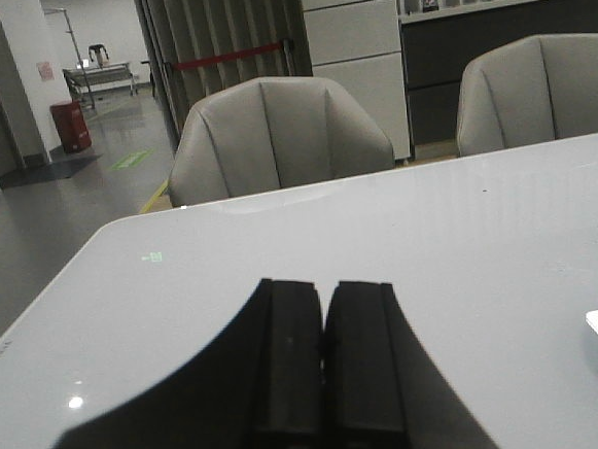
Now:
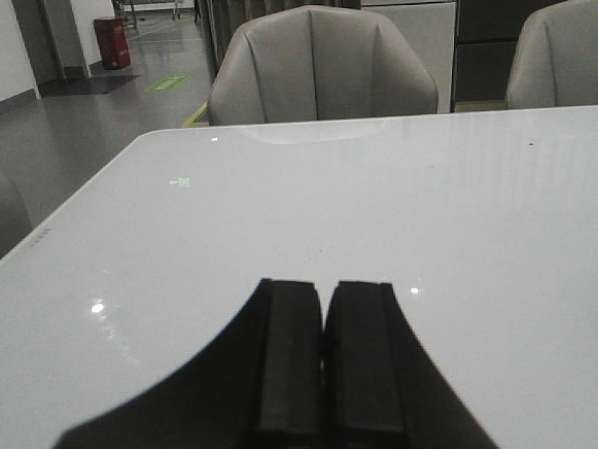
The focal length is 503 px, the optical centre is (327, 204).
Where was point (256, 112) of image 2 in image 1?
[219, 187]
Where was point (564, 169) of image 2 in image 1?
[520, 213]
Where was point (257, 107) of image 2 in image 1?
[219, 182]
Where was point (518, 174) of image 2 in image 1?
[477, 224]
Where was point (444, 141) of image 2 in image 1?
[403, 197]
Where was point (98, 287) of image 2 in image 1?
[66, 406]
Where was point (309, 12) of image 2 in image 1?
[259, 85]
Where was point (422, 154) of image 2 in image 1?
[384, 214]
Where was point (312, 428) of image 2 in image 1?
on the gripper
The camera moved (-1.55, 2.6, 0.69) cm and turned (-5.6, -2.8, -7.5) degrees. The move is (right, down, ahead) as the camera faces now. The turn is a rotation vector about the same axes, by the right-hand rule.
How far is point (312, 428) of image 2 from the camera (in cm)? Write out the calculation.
Match in image 1: it moves with the camera, so can't triangulate
Depth by eye ≈ 7.3 cm
